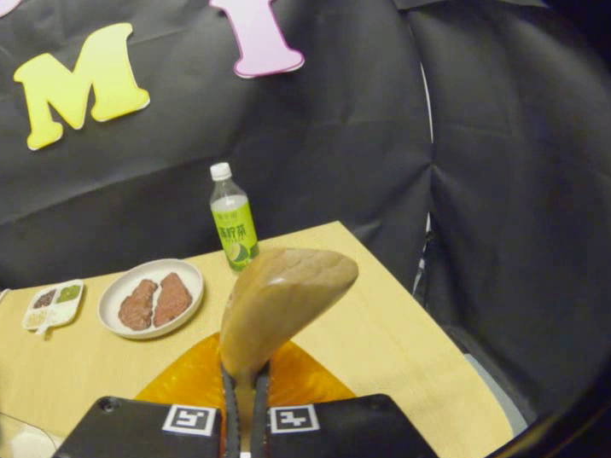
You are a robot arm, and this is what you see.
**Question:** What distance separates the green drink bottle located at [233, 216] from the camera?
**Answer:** 40.1 centimeters.

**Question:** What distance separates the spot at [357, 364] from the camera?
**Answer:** 28.5 centimeters.

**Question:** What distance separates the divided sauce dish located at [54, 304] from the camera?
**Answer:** 36.0 centimeters.

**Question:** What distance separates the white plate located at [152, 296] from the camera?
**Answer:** 41.3 centimeters.

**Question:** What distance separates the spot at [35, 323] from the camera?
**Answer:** 30.0 centimeters.

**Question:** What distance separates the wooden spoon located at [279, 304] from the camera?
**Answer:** 7.7 centimeters.

